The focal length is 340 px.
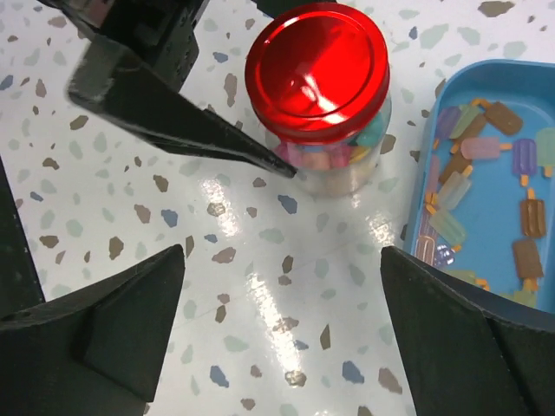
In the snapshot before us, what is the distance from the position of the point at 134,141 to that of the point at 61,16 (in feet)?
0.554

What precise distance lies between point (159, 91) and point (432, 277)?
11.0 centimetres

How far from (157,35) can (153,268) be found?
0.329ft

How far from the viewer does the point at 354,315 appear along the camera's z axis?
254 mm

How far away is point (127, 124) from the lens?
0.114m

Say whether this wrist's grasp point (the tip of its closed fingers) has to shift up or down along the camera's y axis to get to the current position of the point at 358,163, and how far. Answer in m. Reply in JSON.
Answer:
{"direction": "up", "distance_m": 0.045}

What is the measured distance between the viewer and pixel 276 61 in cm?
15.0

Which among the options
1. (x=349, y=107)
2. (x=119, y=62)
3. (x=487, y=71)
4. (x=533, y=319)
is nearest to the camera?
(x=533, y=319)

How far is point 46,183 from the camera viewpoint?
1.049 feet

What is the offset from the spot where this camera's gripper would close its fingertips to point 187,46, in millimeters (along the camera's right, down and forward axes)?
(-47, -102, 21)

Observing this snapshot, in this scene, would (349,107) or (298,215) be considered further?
(298,215)

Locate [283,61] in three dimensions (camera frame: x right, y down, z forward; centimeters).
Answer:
(-0.1, -6.7, 15.0)

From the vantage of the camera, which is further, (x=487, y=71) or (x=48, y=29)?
(x=48, y=29)

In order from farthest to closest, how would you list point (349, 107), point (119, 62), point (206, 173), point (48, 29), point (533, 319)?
point (48, 29) → point (206, 173) → point (349, 107) → point (119, 62) → point (533, 319)

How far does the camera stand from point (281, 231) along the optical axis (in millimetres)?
272

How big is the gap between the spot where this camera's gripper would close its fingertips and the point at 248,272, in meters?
0.130

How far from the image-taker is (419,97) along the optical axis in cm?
26.7

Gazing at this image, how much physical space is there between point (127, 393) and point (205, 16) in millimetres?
321

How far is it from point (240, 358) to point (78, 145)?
0.245 metres

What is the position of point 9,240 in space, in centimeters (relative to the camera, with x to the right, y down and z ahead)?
(-25.8, 2.5, 31.6)

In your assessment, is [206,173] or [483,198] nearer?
[483,198]

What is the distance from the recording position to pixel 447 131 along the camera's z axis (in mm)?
248

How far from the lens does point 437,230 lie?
24.1cm

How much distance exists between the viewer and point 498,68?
0.727ft

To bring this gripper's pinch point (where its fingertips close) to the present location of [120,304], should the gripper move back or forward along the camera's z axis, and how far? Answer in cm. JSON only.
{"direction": "back", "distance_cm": 5.8}

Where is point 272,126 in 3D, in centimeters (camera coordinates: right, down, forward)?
(-0.5, -3.8, 15.0)

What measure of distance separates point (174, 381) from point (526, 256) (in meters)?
0.278
